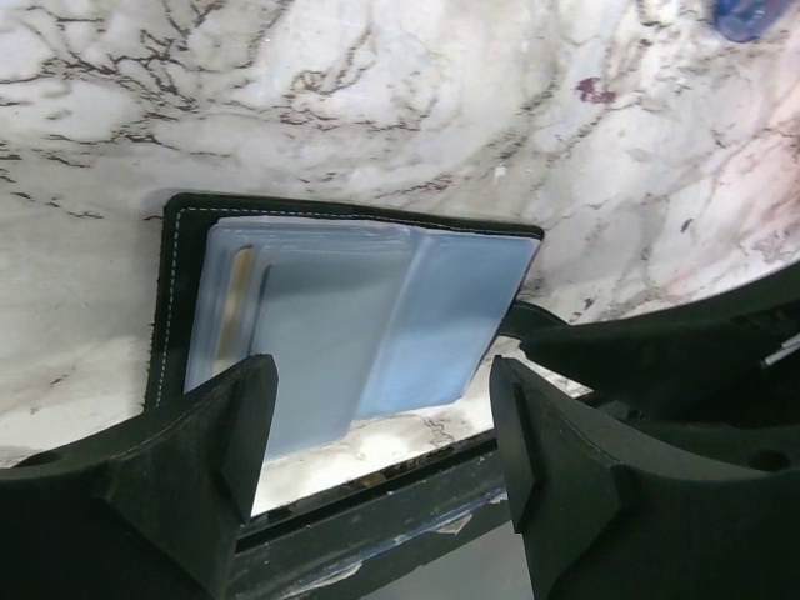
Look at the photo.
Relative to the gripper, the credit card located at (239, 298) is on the left.
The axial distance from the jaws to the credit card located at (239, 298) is 1.3cm.
